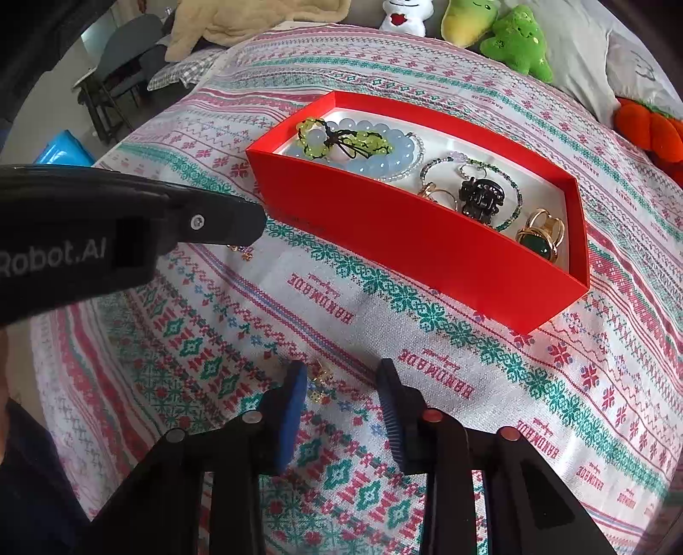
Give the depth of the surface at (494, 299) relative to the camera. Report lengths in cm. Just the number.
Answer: 11.1
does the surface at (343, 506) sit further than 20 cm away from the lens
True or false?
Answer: False.
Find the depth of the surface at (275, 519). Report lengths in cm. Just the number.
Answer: 8.2
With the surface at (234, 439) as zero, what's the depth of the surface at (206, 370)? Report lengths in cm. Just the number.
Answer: 5.4
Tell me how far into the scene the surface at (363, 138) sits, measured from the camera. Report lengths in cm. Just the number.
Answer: 11.9
